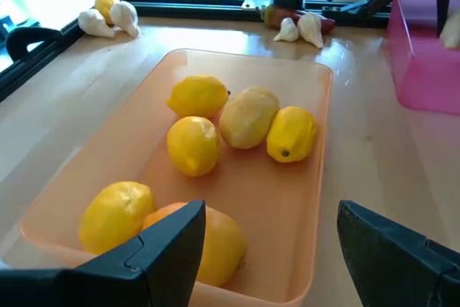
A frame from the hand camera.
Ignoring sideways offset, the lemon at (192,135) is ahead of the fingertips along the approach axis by 16.3 cm.
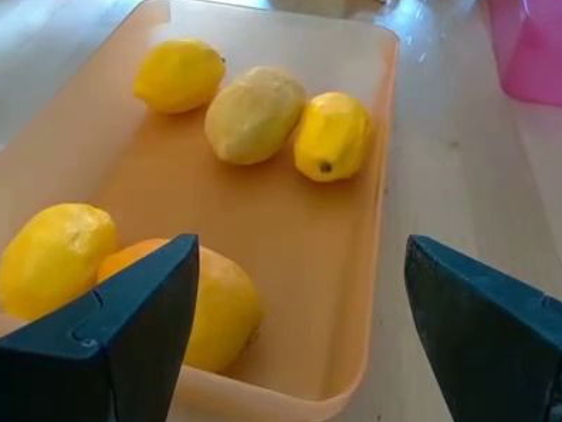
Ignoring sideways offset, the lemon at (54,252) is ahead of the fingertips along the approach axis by 8.1 cm.
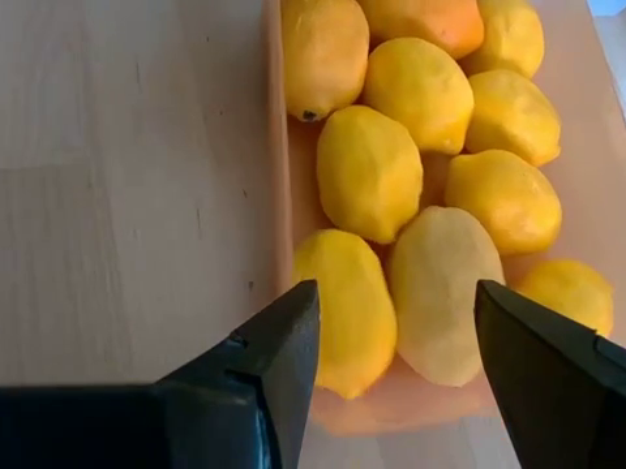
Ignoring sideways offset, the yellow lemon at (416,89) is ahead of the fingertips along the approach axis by 12.7 cm.
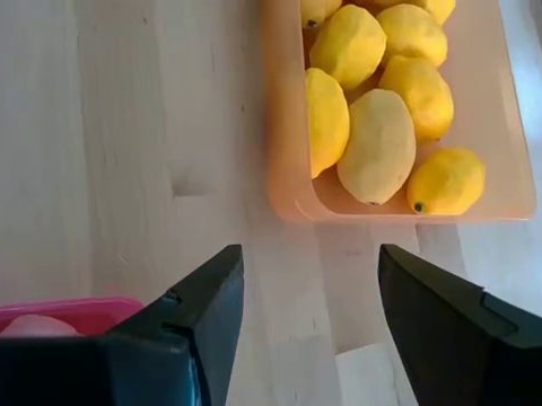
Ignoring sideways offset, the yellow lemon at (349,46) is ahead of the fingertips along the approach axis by 17.5 cm.
